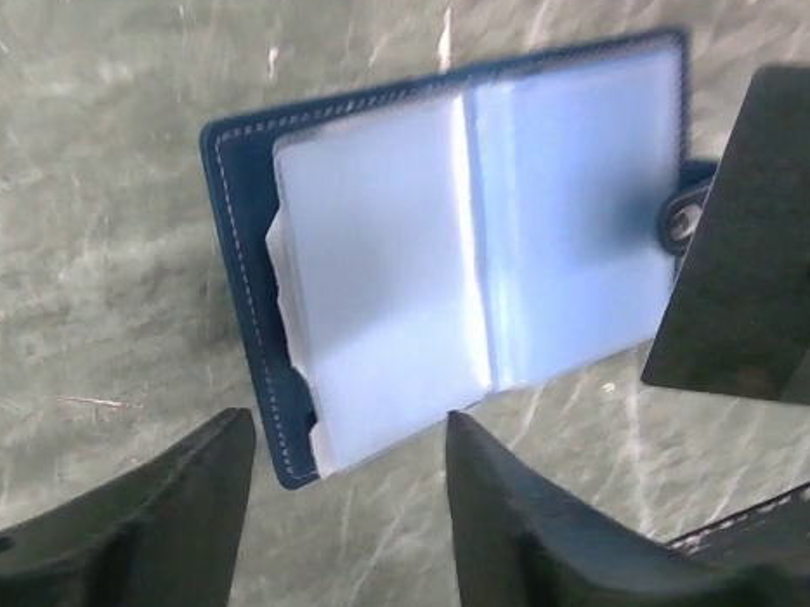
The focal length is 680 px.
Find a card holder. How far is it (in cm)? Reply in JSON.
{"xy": [439, 243], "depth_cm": 19.5}
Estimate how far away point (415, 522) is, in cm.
23.7
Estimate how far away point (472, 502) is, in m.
0.103
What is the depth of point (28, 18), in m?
0.141
